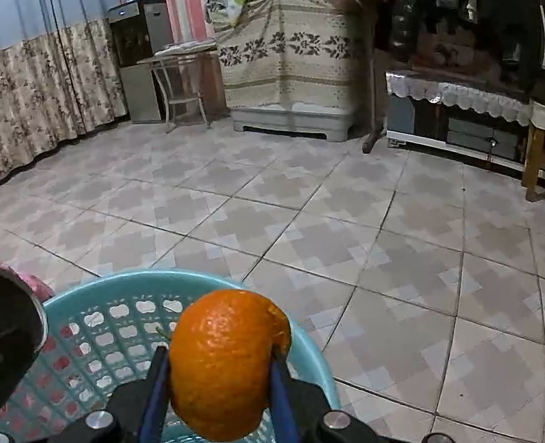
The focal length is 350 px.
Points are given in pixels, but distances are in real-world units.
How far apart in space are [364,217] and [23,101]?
93.70 inches

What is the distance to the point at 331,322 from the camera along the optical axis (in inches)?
33.13

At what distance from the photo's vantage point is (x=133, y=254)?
1.121 metres

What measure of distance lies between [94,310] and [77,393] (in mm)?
84

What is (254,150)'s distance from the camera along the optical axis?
1848mm

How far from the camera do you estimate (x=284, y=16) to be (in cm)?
160.1

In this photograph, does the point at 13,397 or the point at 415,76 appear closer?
the point at 13,397

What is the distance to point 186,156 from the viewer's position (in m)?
1.856

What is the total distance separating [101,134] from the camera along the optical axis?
2.542 m

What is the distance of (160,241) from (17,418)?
1017mm

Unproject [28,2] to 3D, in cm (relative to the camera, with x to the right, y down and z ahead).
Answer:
(-164.2, -168.7, 171.3)

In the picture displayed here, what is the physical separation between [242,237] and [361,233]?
398mm

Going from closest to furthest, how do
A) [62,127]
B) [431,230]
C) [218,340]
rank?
1. [218,340]
2. [431,230]
3. [62,127]

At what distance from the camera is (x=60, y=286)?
998 mm

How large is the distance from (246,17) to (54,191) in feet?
4.696

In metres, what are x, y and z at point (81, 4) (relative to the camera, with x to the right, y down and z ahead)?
(-1.398, -1.801, 2.097)

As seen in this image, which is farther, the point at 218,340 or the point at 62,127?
the point at 62,127

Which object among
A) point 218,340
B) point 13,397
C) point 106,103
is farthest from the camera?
point 106,103

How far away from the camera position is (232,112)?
2.102 m

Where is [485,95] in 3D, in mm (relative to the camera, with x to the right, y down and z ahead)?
(1059, -633, 1412)

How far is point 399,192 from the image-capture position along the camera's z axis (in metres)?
1.386

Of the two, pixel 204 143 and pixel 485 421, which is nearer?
pixel 485 421

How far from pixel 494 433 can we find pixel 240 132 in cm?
199.1
